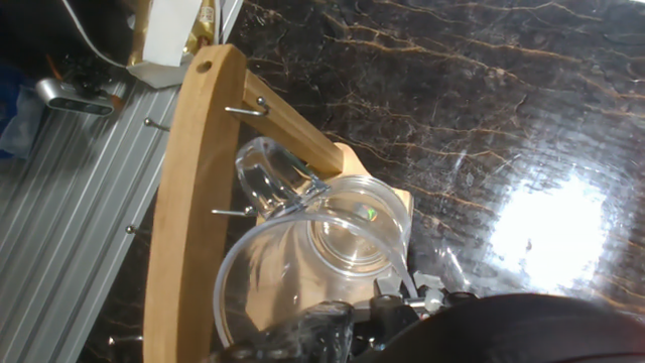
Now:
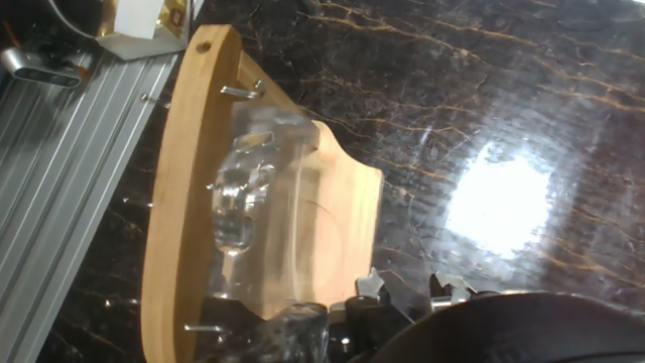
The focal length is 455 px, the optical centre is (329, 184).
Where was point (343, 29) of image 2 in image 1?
[370, 51]
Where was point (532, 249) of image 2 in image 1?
[584, 288]
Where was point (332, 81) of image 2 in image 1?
[359, 104]
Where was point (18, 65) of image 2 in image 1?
[52, 94]
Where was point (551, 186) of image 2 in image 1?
[604, 216]
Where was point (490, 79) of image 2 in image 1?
[529, 99]
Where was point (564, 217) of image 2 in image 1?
[620, 251]
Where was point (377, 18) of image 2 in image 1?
[406, 39]
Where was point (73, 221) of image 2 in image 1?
[101, 248]
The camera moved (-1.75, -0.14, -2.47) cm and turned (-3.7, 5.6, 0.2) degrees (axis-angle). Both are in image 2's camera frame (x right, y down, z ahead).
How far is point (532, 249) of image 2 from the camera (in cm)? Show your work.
Same point in image 1: (584, 288)
Lens distortion: small
Without the rotation = (584, 288) rotated by (3.7, -5.6, -0.2) degrees = (526, 253)
Disparity in x = 526 - 532 = -6 px, too small to triangulate
Estimated depth ~ 40.0 cm
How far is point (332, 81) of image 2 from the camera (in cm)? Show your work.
Same point in image 1: (359, 104)
Lens distortion: small
Without the rotation = (359, 104) rotated by (3.7, -5.6, -0.2) degrees = (314, 73)
Disparity in x = 314 - 332 = -18 px
Pixels from centre = 314 - 329 = -15 px
Depth = (focal length * move right - pixels from centre * move ahead) / disparity = (455 * (-1.75) - (-15) * (-2.47)) / (-18) = (-796.25 - 37.05) / (-18) = -833.3 / (-18) = 46.3 cm
